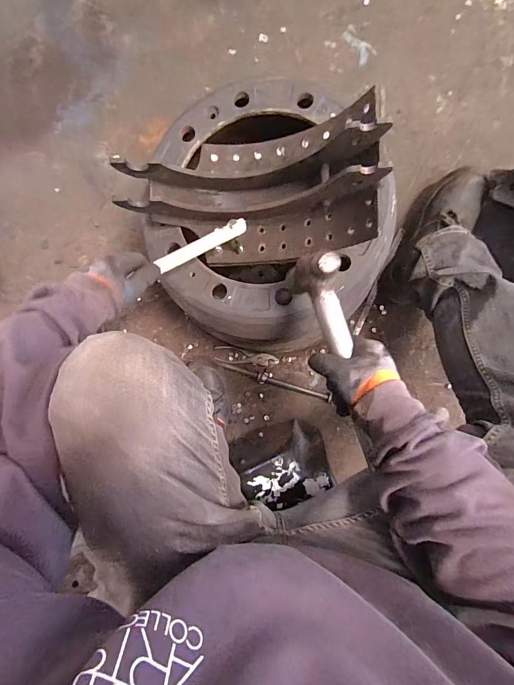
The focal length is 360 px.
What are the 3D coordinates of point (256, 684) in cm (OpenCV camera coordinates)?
(-0.1, 20.9, 21.2)

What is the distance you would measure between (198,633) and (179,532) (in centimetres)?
11.2

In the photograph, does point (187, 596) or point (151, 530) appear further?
point (151, 530)

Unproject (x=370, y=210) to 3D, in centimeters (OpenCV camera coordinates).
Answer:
(15.4, -17.8, 49.3)

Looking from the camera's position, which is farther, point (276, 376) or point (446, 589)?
point (276, 376)

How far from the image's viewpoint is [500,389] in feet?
1.510

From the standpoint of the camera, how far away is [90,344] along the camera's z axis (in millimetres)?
317

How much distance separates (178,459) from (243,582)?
0.113 metres

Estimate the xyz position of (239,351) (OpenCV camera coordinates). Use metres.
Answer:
(-0.042, 0.023, 0.808)

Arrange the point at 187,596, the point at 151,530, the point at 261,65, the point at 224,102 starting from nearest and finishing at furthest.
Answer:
1. the point at 187,596
2. the point at 151,530
3. the point at 224,102
4. the point at 261,65

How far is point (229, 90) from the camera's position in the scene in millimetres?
597

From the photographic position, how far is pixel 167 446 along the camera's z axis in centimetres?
30.6

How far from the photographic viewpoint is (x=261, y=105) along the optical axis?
1.942 ft

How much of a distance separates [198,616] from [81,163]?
989 millimetres

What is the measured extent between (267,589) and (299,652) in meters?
0.053

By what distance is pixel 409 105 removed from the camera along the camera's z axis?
84.8cm

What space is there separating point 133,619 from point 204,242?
46.0 cm

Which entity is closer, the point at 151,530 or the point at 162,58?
the point at 151,530

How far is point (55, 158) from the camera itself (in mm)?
907

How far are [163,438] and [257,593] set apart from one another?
14.4 cm

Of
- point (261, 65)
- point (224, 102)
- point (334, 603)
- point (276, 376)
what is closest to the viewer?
point (334, 603)

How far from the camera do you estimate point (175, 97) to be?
90.2 cm

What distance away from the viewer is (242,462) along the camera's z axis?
2.607ft
